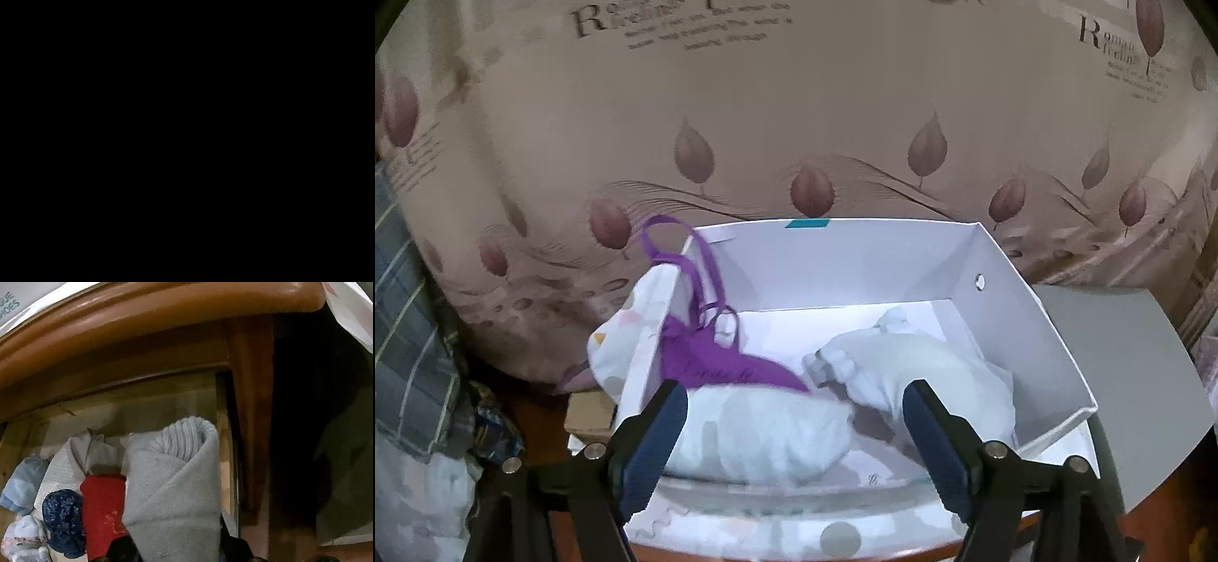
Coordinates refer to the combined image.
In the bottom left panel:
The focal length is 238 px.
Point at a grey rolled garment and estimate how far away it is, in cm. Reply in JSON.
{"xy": [178, 497], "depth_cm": 8.6}
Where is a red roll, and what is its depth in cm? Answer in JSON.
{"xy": [101, 512], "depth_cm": 22.8}
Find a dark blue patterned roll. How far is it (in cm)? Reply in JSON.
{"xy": [63, 516], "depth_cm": 23.4}
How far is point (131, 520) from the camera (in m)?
0.088
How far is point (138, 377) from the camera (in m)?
0.164
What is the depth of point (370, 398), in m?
0.153
